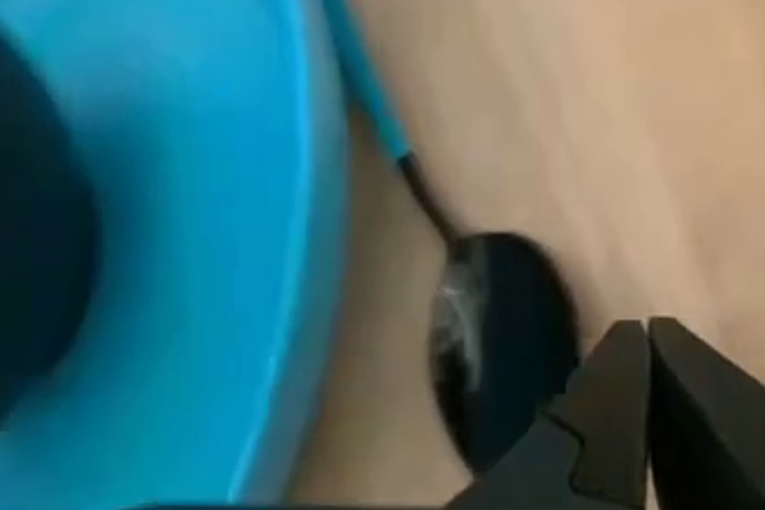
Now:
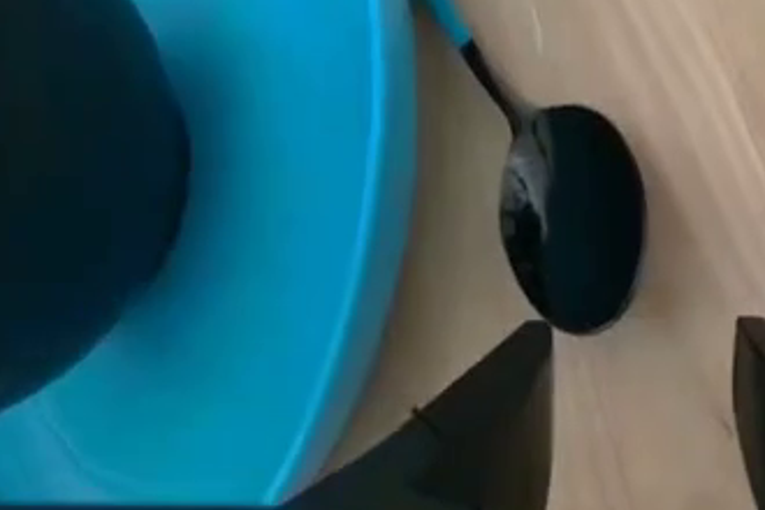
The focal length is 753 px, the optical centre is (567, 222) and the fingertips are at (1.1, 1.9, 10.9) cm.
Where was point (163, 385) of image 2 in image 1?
[50, 499]
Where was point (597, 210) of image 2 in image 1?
[532, 365]
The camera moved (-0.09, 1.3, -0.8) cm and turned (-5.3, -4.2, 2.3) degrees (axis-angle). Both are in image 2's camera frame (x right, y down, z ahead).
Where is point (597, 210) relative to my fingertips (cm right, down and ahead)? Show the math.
Same point in image 1: (532, 365)
Lens distortion: small
Without the rotation = (532, 365) rotated by (5.3, 4.2, -2.3) degrees = (592, 294)
Parallax in y = 294 − 210 = 84 px
Pixels from centre = 294 − 222 = 72 px
Depth = (focal length × move down − pixels from centre × move ahead) / parallax = (753 × 1.3 − 72 × (-0.8)) / 84 = (978.9 − (-57.6)) / 84 = 1036.5 / 84 = 12.3 cm
Right of the camera = (x − centre x) × depth / focal length = (597 − 567) × 12.3 / 753 = 0.5 cm
Down from the camera = (y − centre y) × depth / focal length = (210 − 222) × 12.3 / 753 = -0.2 cm
Offset = (right, down, depth) − fingertips = (0.5, -0.2, 12.3) − (1.1, 1.9, 10.9) = (-0.6, -2.1, 1.4) cm
Between the fingers? no
